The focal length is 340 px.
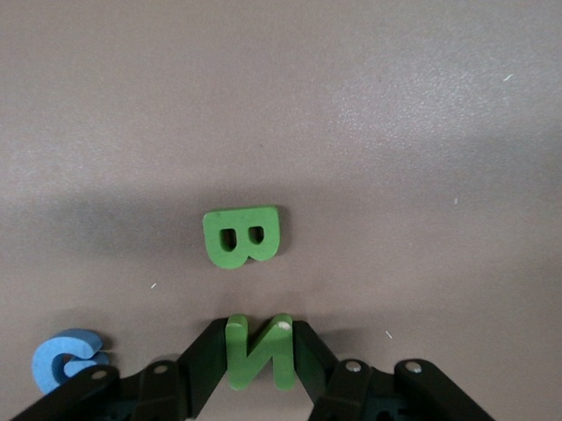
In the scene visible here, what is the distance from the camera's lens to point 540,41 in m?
0.13

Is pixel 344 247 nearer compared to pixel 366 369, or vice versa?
pixel 366 369

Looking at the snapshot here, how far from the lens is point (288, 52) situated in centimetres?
13.8

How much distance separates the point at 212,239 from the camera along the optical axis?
0.14 meters

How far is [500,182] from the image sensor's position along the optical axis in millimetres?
141

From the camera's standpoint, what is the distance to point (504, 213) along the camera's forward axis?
143 millimetres

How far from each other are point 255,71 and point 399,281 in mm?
108

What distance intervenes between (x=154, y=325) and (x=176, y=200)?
5.9 cm

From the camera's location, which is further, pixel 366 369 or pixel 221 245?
pixel 221 245

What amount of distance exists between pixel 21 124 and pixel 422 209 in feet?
0.58

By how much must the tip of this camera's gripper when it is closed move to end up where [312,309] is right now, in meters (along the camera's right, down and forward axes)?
(0.024, -0.016, -0.013)

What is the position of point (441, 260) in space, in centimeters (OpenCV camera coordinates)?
(6.8, 2.1, 14.6)

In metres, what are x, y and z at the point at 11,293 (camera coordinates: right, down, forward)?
(-0.126, 0.038, 0.156)

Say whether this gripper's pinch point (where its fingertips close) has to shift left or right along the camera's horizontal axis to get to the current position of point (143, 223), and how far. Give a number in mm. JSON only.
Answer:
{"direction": "left", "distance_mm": 51}

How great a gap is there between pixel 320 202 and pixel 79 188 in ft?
0.35

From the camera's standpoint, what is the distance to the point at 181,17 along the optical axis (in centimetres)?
13.8

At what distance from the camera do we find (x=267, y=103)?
0.462ft

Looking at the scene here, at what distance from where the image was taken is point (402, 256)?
0.481 feet

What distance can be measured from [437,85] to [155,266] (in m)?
0.14

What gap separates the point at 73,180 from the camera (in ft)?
0.49

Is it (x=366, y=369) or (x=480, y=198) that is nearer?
(x=366, y=369)

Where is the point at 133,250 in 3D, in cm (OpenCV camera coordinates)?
(-6.7, 1.7, 15.1)

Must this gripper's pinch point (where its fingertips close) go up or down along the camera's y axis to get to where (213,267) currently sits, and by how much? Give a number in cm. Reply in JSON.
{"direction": "up", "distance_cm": 3.5}

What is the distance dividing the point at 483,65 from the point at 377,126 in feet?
0.16

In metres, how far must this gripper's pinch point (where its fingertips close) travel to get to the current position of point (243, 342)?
0.02
